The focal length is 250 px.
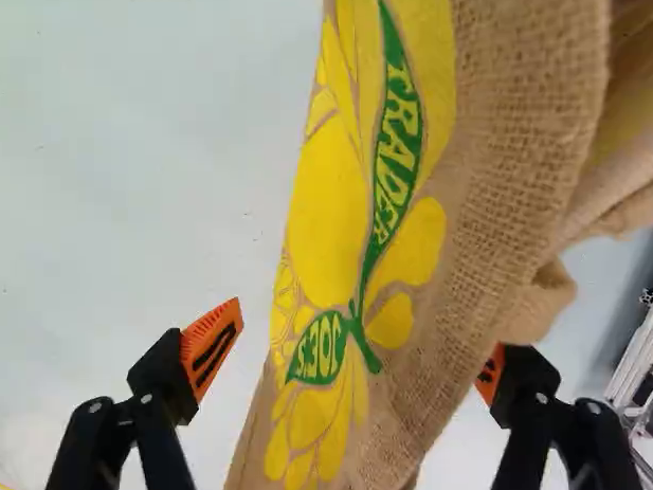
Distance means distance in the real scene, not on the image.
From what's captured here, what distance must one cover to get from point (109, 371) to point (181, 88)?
54.0 centimetres

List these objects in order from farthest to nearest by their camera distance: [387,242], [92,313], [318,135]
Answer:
[92,313]
[318,135]
[387,242]

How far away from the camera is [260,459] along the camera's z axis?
8.52 inches

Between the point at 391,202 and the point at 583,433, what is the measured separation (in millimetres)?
105

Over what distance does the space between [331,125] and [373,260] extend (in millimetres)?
155

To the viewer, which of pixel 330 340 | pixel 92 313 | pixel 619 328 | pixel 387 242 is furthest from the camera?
pixel 92 313

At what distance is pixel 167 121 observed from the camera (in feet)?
1.13

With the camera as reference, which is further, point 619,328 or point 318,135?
point 619,328

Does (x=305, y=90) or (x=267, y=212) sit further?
(x=267, y=212)

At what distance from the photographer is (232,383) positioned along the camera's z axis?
18.86 inches

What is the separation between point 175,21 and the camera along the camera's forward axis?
307 mm

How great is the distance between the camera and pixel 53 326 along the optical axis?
483mm

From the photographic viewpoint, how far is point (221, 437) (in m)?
0.53

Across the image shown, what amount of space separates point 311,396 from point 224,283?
0.858 feet

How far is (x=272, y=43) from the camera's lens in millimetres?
302

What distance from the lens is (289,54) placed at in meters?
0.30

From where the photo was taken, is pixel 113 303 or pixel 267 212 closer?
pixel 267 212

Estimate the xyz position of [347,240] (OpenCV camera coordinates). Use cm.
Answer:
(1.6, -0.3, 18.9)

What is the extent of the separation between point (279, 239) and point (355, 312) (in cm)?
24.1

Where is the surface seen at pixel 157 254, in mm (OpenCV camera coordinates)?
(-264, 15, 409)

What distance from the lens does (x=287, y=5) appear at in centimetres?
28.9

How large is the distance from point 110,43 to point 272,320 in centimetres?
39.8

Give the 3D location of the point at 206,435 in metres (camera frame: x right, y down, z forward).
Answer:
(-0.255, 0.407, 0.534)
